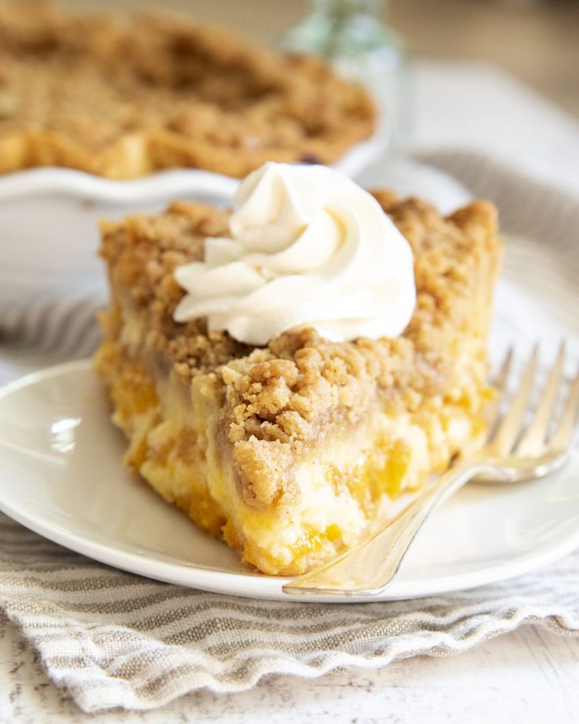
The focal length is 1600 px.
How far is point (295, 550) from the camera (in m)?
0.342
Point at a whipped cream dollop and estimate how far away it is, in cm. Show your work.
Pixel: (301, 261)
Opposite edges: (176, 268), (410, 256)
Span in the image = √((410 − 176)² + (268 − 256)²) = 234 px
Real span ≈ 5.6 cm
Depth = focal length × real span / span in the image = 1600 × 5.6 / 234 = 38.3 cm
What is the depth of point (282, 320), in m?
0.370
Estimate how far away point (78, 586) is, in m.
0.351
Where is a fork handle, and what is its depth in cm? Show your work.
Pixel: (385, 543)
Opposite edges: (289, 593), (488, 463)
Span in the image = √((488 − 289)² + (593 − 463)²) = 238 px
Real span ≈ 5.1 cm
Depth = focal length × real span / span in the image = 1600 × 5.1 / 238 = 34.3 cm
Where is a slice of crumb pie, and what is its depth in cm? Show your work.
Pixel: (297, 356)
Opposite edges: (127, 451), (499, 246)
Span in the image = √((499 − 127)² + (451 − 246)²) = 425 px
Real span ≈ 10.1 cm
Depth = focal length × real span / span in the image = 1600 × 10.1 / 425 = 38.0 cm
